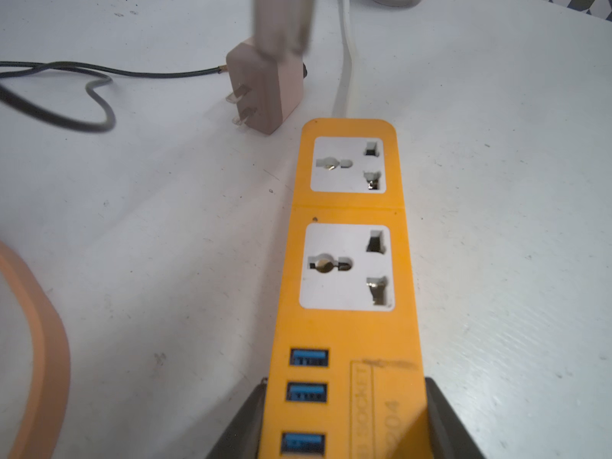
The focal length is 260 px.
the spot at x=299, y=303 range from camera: 9.5 centimetres
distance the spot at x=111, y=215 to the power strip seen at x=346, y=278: 12.7 centimetres
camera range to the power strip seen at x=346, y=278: 9.9 centimetres
